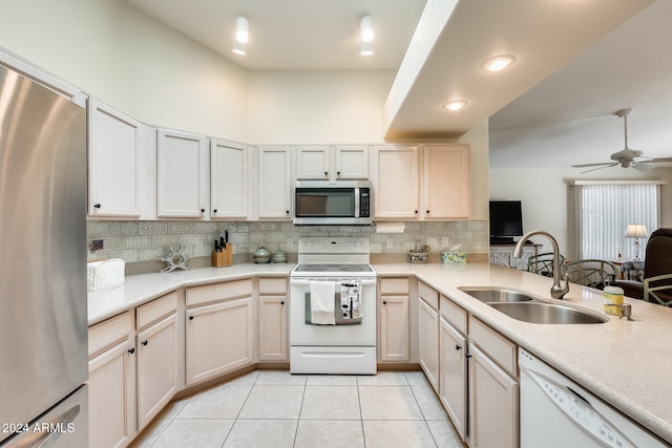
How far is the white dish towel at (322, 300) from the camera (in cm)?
240.0
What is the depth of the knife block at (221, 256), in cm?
279.3
